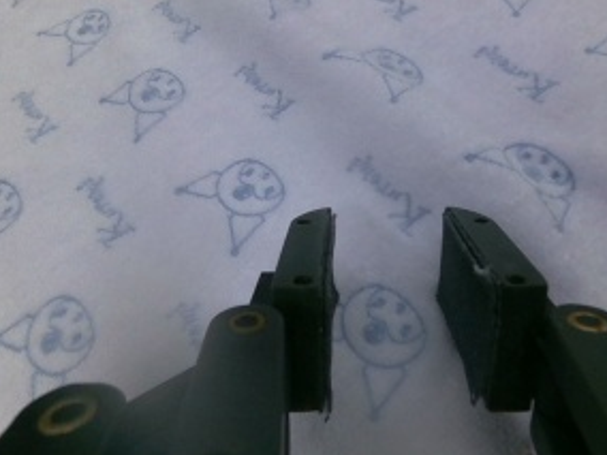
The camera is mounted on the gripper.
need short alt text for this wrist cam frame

Gripper over pale printed fabric

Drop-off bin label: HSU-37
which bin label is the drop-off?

HSU-37

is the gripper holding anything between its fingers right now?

No, the jaws are open with nothing held between them.

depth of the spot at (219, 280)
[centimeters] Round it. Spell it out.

Eleven centimetres.

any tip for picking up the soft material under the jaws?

Pinch a fold, then lift gently

